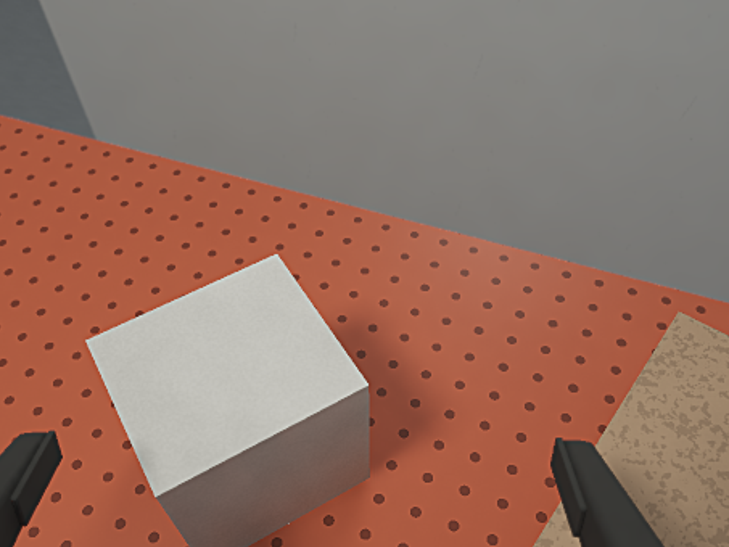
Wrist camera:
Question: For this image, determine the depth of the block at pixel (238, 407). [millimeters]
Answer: 151 mm

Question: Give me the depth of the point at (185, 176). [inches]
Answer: 10.7 in

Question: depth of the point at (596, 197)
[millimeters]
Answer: 601 mm

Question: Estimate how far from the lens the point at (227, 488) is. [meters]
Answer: 0.152 m

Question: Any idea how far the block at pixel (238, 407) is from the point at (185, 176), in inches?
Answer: 5.7 in

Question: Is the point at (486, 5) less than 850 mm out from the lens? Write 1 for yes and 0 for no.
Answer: 1

